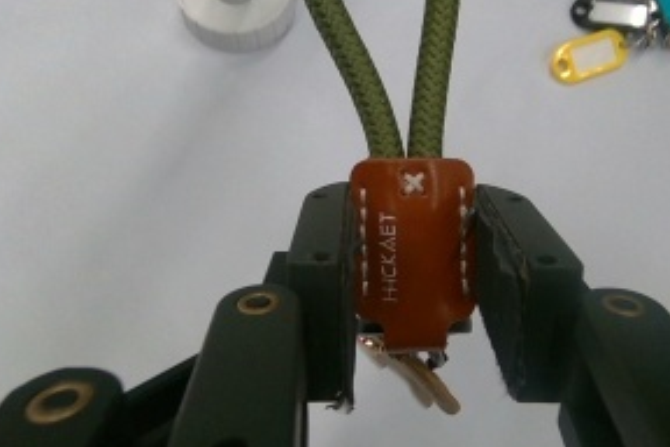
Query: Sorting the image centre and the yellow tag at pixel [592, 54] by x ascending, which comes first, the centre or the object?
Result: The centre
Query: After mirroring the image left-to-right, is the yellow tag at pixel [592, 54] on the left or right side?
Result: Left
